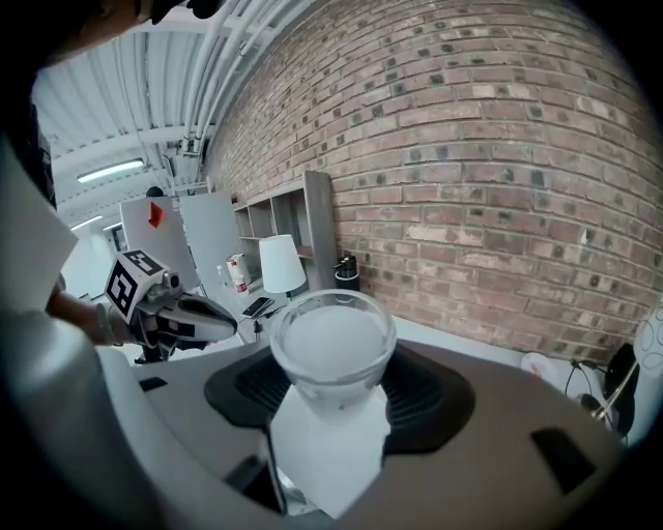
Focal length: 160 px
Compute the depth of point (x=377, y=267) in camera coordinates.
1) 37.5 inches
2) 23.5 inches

2

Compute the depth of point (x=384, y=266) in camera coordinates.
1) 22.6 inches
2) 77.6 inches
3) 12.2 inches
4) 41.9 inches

1

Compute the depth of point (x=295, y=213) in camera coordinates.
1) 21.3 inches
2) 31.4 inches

2

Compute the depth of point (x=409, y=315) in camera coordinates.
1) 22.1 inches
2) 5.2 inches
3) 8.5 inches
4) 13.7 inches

1

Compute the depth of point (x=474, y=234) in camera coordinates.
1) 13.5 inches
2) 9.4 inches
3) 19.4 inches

1

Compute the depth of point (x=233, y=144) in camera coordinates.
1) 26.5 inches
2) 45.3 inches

2

